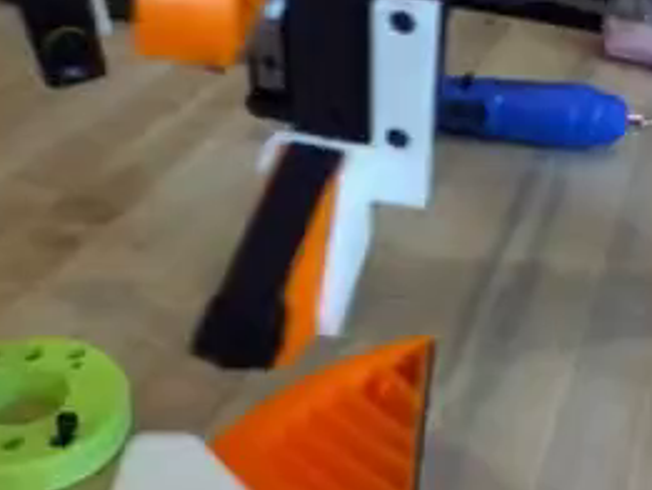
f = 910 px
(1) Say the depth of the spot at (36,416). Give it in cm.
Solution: roughly 40.4 cm
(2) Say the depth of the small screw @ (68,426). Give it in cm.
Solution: roughly 37.5 cm
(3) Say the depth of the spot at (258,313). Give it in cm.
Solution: roughly 25.1 cm
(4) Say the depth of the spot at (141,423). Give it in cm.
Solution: roughly 41.4 cm
